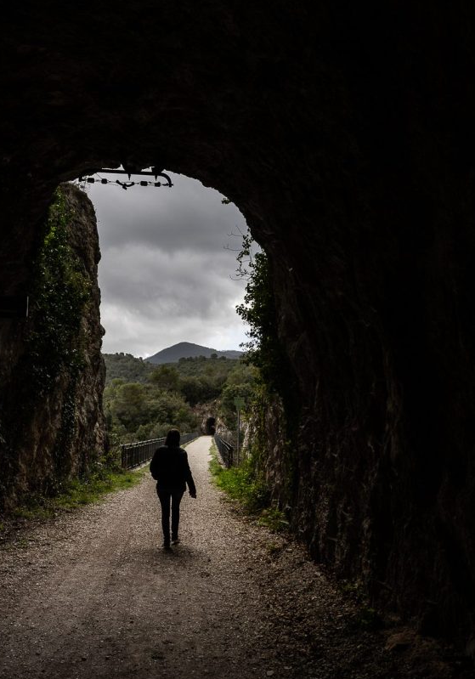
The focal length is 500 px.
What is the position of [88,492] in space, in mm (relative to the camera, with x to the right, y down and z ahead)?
(-4130, 4245, 13609)

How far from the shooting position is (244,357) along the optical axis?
443 inches

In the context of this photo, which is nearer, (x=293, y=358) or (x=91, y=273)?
(x=293, y=358)

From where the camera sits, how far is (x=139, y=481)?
695 inches

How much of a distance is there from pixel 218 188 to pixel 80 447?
31.3 ft

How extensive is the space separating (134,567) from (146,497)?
711cm

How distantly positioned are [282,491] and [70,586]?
16.3ft

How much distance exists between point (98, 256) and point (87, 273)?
2271 mm

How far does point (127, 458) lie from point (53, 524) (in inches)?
449

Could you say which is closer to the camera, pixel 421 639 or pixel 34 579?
pixel 421 639

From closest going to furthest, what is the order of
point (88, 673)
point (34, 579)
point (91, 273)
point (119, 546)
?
point (88, 673) → point (34, 579) → point (119, 546) → point (91, 273)

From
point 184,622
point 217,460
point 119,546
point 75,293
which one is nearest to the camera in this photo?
point 184,622

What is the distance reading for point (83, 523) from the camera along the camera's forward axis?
9.75 metres

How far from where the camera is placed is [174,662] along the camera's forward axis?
13.4 ft

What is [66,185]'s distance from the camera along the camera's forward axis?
13.5 m

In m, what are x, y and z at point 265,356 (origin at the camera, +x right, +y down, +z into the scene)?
(0.55, 0.35, 10.01)

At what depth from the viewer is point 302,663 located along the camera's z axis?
4.16m

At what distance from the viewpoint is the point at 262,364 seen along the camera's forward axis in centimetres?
1025

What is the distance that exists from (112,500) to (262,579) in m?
7.41

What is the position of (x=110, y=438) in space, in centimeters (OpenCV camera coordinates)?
(-524, 405, 2027)

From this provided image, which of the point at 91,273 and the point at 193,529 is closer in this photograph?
the point at 193,529

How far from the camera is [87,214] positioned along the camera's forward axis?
1770 cm

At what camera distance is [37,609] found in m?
5.11
